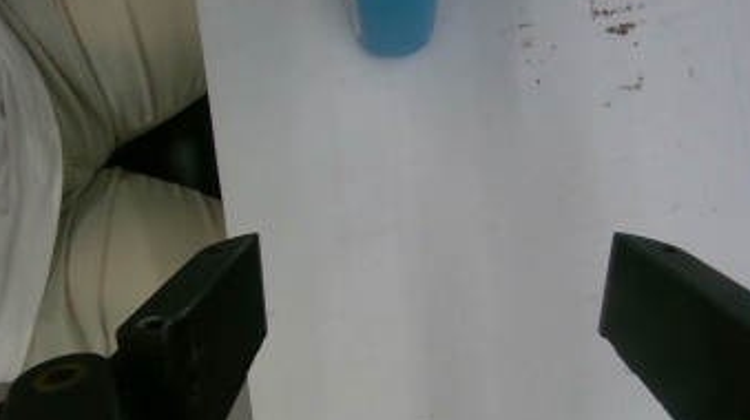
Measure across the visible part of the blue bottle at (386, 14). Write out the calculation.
Real span ≈ 4.0 cm
Opposite edges: (350, 14), (434, 14)
Apparent span = 434 - 350 = 84 px
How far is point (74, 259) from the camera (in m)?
0.375
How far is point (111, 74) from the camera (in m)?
0.400
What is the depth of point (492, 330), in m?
0.270
